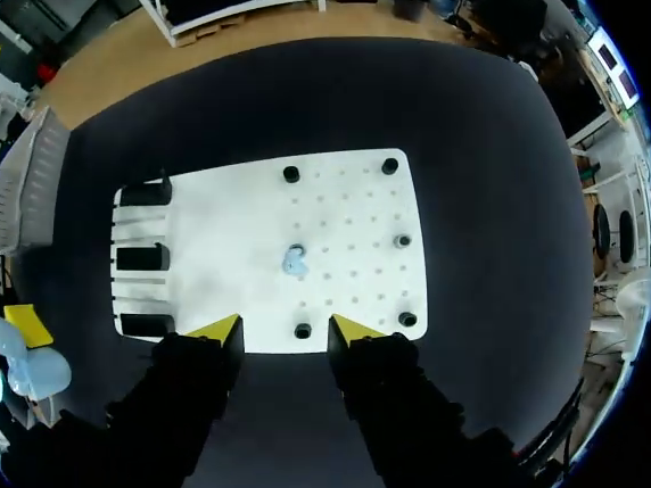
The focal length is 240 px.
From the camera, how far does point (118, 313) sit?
0.17 metres

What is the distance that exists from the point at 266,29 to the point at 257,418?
1816 millimetres

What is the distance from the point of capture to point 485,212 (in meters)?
0.19

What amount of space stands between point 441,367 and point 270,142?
0.25 m

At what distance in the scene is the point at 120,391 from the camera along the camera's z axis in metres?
0.17

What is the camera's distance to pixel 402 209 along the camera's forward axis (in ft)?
0.61

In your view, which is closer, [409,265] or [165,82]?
[409,265]

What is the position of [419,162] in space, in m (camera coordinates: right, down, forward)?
(0.086, -0.072, 0.197)

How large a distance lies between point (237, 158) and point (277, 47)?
0.16m

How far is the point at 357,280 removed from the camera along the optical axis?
0.18 metres

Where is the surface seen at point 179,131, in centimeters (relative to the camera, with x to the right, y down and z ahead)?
(-15.1, -11.9, 19.9)

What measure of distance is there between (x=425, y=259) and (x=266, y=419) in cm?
19.6

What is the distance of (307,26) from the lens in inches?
41.93

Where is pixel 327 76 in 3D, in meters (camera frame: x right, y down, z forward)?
(0.007, -0.173, 0.207)

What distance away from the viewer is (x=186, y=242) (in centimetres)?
18.1

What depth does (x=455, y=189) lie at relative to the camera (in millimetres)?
195

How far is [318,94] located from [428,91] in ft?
0.40

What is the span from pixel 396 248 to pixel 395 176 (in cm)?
5.9

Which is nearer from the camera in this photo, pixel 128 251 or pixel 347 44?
pixel 128 251

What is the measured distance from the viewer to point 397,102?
0.20 metres

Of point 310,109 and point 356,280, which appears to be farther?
point 310,109
